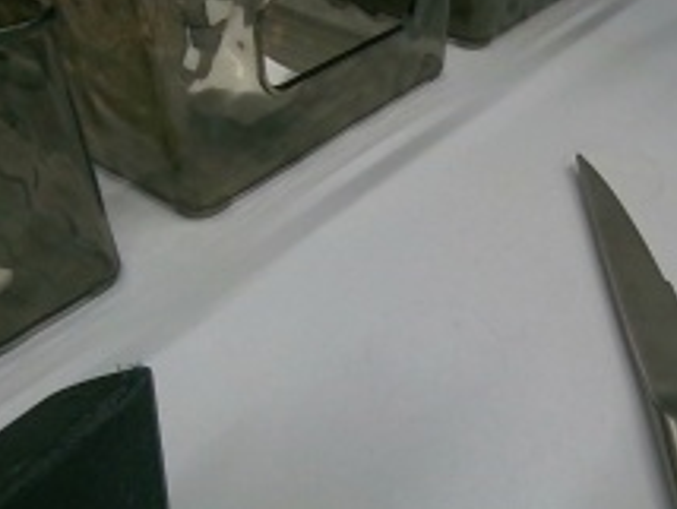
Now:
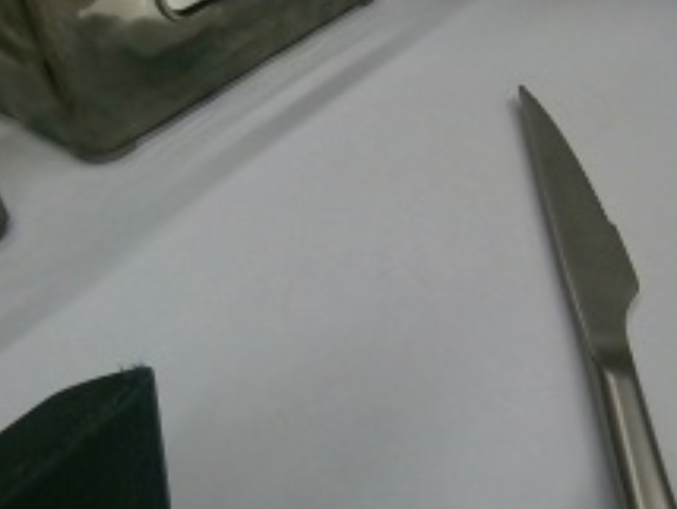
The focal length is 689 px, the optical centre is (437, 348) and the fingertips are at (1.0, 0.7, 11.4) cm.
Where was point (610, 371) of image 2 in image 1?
[670, 416]
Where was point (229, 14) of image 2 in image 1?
[317, 88]
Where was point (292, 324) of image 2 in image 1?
[371, 364]
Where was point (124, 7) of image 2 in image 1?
[233, 84]
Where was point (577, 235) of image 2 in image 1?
[635, 291]
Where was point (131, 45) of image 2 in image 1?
[233, 116]
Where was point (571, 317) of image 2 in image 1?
[631, 365]
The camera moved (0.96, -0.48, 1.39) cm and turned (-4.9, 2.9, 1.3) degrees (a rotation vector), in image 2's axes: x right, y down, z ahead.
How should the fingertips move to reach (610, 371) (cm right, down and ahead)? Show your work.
Same point in image 1: (670, 416)
Lens distortion: small
Without the rotation = (670, 416) rotated by (4.9, -2.9, -1.3) degrees = (632, 351)
Parallax in x = 632 - 610 = 22 px
Pixels from centre = 632 - 437 = 195 px
Depth = (focal length * move right - pixels from centre * move ahead) / parallax = (689 * 0.96 - 195 * 1.39) / 22 = (661.44 - 271.05) / 22 = 390.39 / 22 = 17.7 cm
Right of the camera = (x - centre x) * depth / focal length = (610 - 437) * 17.7 / 689 = 4.4 cm
Down from the camera = (y - centre y) * depth / focal length = (371 - 348) * 17.7 / 689 = 0.6 cm
Offset = (right, down, depth) - fingertips = (4.4, 0.6, 17.7) - (1.0, 0.7, 11.4) = (3.4, -0.1, 6.3) cm
If I closed now, would that point be between the fingertips? no
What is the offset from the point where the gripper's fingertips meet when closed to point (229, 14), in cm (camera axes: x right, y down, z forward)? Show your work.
Same point in image 1: (317, 88)
Lens distortion: small
Without the rotation = (317, 88) rotated by (4.9, -2.9, -1.3) degrees = (269, 18)
Parallax in x = 269 - 229 = 40 px
Pixels from centre = 269 - 437 = -168 px
Depth = (focal length * move right - pixels from centre * move ahead) / parallax = (689 * 0.96 - (-168) * 1.39) / 40 = (661.44 - (-233.52)) / 40 = 894.96 / 40 = 22.4 cm
Right of the camera = (x - centre x) * depth / focal length = (229 - 437) * 22.4 / 689 = -6.8 cm
Down from the camera = (y - centre y) * depth / focal length = (14 - 348) * 22.4 / 689 = -10.9 cm
Offset = (right, down, depth) - fingertips = (-6.8, -10.9, 22.4) - (1.0, 0.7, 11.4) = (-7.8, -11.6, 11.0) cm
If I closed now, would that point be between the fingertips? no
